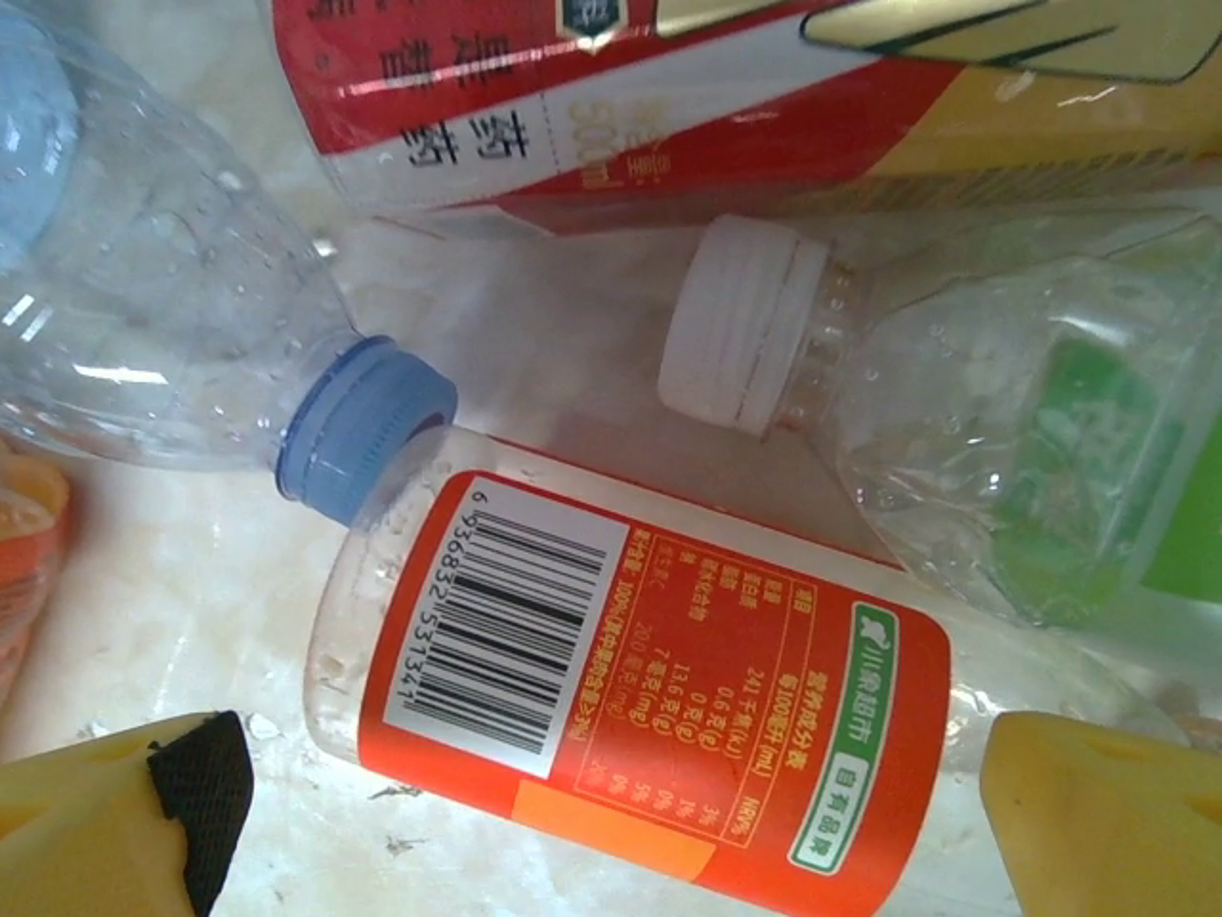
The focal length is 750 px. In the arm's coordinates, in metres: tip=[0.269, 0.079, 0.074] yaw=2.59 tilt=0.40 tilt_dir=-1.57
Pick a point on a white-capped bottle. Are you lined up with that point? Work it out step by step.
White-capped bottle: at (955, 440)
Going straight down, the gripper lands at: (621, 738)
Offset right in the picture ≈ 0.042 m
Offset up in the picture ≈ 0.038 m
Picture right, in the arm's axes = (cos(yaw), sin(yaw)) = (cos(2.59), sin(2.59)) = (-0.852, 0.524)
Picture up, in the arm's axes = (-sin(yaw), cos(yaw)) = (-0.524, -0.852)
Move = offset right · picture right + offset up · picture up = 0.042 · (-0.852, 0.524) + 0.038 · (-0.524, -0.852) = (-0.056, -0.010) m
Goal = tip + move = (0.269, 0.079) + (-0.056, -0.010) = (0.213, 0.069) m
Length of the move = √((-0.056)² + (-0.010)²) = 0.057 m
Lined up (within 0.02 m)? 0.057 ≥ 0.02, so no
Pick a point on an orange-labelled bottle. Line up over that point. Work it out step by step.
Orange-labelled bottle: at (650, 726)
Going straight down, the gripper lands at: (621, 738)
Offset right in the picture ≈ 0.003 m
Offset up in the picture ≈ 0.002 m
Picture right, in the arm's axes = (cos(yaw), sin(yaw)) = (cos(2.59), sin(2.59)) = (-0.852, 0.524)
Picture up, in the arm's axes = (-sin(yaw), cos(yaw)) = (-0.524, -0.852)
Move = offset right · picture right + offset up · picture up = 0.003 · (-0.852, 0.524) + 0.002 · (-0.524, -0.852) = (-0.004, 0.000) m
Goal = tip + move = (0.269, 0.079) + (-0.004, 0.000) = (0.265, 0.079) m
Length of the move = √((-0.004)² + 0.000²) = 0.004 m
Lined up already (within 0.02 m)? 0.004 < 0.02, so yes
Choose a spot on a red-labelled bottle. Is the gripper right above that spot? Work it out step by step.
Red-labelled bottle: at (659, 669)
Going straight down, the gripper lands at: (621, 738)
Offset right in the picture ≈ 0.005 m
Offset up in the picture ≈ 0.010 m
Picture right, in the arm's axes = (cos(yaw), sin(yaw)) = (cos(2.59), sin(2.59)) = (-0.852, 0.524)
Picture up, in the arm's axes = (-sin(yaw), cos(yaw)) = (-0.524, -0.852)
Move = offset right · picture right + offset up · picture up = 0.005 · (-0.852, 0.524) + 0.010 · (-0.524, -0.852) = (-0.010, -0.006) m
Goal = tip + move = (0.269, 0.079) + (-0.010, -0.006) = (0.259, 0.073) m
Length of the move = √((-0.010)² + (-0.006)²) = 0.012 m
Lined up (within 0.02 m)? 0.012 < 0.02, so yes
